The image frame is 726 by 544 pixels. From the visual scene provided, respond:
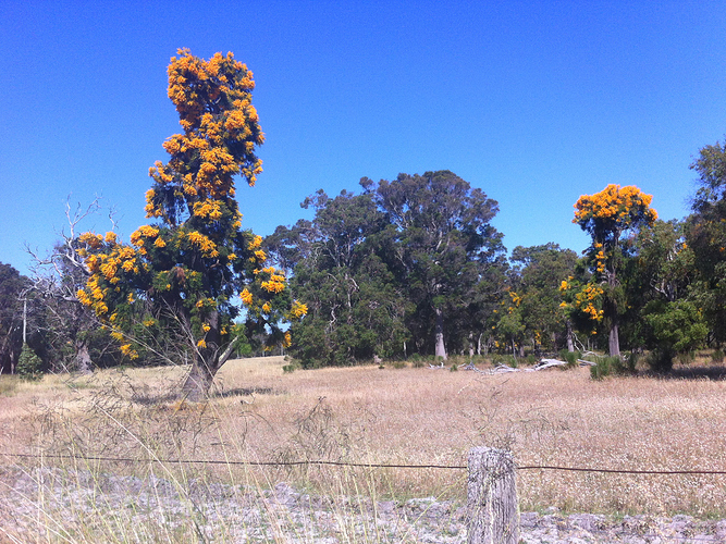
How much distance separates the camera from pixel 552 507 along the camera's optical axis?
4.74 metres

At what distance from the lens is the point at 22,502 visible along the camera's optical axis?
3908mm

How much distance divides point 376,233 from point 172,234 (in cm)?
2835

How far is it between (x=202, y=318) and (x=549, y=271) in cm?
3071

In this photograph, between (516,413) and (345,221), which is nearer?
(516,413)

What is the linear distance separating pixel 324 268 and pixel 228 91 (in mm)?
29392

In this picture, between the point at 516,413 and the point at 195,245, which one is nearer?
the point at 516,413

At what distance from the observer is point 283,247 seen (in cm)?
5119

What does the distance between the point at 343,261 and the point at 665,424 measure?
39.6 meters

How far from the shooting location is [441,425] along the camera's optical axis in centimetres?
913

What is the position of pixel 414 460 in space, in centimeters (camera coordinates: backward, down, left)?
(-629, 234, -63)

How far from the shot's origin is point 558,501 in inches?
195

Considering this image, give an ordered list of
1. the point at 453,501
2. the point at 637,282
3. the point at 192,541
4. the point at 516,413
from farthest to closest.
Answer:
the point at 637,282 → the point at 516,413 → the point at 453,501 → the point at 192,541

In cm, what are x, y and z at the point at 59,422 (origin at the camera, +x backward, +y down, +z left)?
(-518, 153, 308)

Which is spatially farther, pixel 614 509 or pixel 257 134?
pixel 257 134

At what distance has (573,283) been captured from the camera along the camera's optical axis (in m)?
27.6

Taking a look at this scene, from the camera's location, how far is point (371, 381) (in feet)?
74.8

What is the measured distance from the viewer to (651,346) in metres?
26.3

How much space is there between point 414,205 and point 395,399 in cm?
3197

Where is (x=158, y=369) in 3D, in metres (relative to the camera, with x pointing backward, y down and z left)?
(-4.67, 0.89, 1.88)

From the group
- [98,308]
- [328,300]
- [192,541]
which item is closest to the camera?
[192,541]

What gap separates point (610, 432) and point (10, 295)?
41530 millimetres

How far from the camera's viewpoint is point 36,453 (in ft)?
18.4
